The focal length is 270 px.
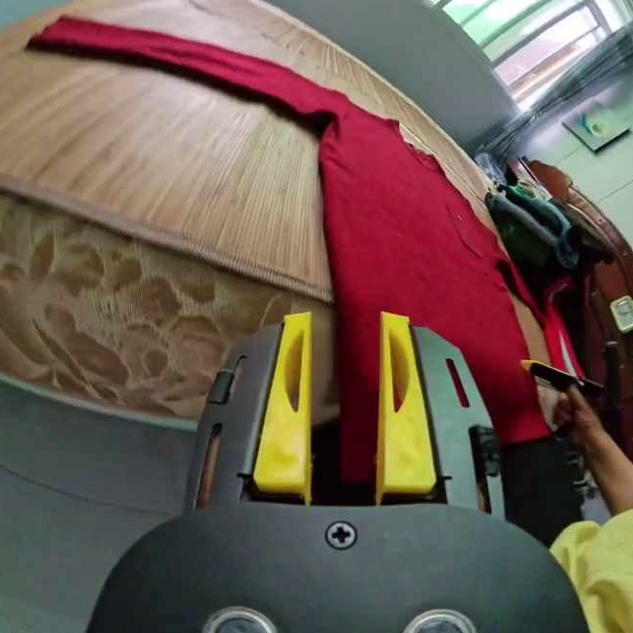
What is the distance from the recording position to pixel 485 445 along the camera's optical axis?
0.213ft

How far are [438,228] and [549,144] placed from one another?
236.3cm

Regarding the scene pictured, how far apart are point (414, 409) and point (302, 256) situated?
6.54 inches

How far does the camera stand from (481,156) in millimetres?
1767

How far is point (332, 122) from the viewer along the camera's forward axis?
329mm

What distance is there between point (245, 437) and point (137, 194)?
174 millimetres

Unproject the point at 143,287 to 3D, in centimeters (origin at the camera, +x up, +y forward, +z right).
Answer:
(1.9, 16.4, -11.6)

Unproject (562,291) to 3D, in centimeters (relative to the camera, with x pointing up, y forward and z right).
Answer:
(11.4, 86.5, 102.6)

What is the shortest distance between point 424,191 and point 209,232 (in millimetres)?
469

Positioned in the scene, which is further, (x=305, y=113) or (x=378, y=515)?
(x=305, y=113)

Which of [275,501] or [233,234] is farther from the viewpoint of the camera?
[233,234]

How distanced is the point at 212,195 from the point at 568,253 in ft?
4.109

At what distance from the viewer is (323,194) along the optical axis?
274mm

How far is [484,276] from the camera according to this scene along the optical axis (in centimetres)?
50.4

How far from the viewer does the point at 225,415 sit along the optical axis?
0.258 ft

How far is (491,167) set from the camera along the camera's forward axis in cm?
168.1

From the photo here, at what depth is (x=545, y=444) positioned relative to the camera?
35.4 centimetres

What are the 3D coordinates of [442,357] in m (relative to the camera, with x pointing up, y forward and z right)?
(-0.015, 0.094, 0.046)

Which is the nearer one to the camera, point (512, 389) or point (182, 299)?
point (182, 299)

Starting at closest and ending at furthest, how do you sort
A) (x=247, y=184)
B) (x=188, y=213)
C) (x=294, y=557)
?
1. (x=294, y=557)
2. (x=188, y=213)
3. (x=247, y=184)

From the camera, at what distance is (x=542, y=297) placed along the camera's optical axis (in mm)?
908

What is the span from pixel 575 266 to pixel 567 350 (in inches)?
15.18

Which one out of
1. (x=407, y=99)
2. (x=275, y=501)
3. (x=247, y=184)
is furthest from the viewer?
(x=407, y=99)
